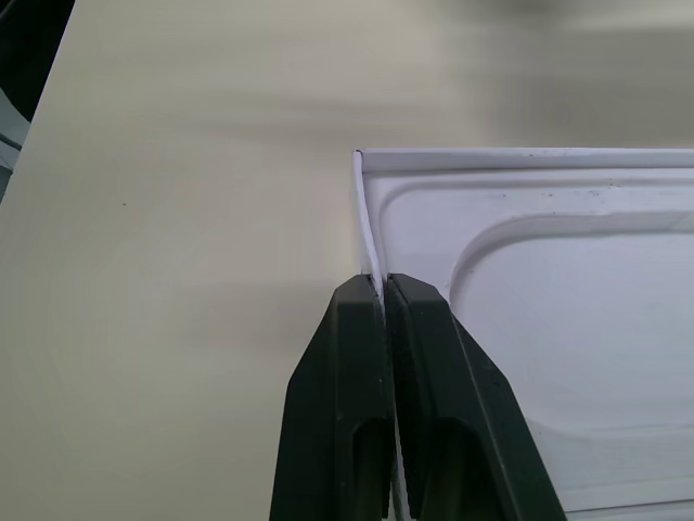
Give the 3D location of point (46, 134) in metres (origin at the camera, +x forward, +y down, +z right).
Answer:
(0.159, -0.048, -0.112)

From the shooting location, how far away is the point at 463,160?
0.390ft

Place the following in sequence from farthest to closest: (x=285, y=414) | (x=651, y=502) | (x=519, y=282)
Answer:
(x=519, y=282) > (x=651, y=502) > (x=285, y=414)

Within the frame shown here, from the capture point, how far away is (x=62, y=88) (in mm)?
171

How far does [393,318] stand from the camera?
0.08 metres

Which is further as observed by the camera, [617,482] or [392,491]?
[617,482]

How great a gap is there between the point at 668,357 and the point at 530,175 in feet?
0.19

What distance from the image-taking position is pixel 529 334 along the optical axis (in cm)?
10.3

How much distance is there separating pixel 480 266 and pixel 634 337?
0.04m

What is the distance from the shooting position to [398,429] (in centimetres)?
7.0

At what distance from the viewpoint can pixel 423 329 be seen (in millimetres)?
70

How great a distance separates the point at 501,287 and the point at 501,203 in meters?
0.02

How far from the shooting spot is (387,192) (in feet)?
0.38

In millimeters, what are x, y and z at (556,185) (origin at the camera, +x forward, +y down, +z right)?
(121, -21, 61)

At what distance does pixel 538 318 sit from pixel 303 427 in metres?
0.07

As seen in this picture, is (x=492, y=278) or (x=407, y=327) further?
(x=492, y=278)

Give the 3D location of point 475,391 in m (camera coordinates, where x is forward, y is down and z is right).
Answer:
(0.062, 0.019, 0.020)

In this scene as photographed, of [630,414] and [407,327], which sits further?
[630,414]

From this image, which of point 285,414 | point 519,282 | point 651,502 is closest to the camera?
point 285,414

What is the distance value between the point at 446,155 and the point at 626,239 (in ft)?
0.19

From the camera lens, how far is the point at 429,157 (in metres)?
0.12

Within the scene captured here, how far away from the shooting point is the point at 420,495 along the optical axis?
0.209 feet

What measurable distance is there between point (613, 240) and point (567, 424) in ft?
0.19
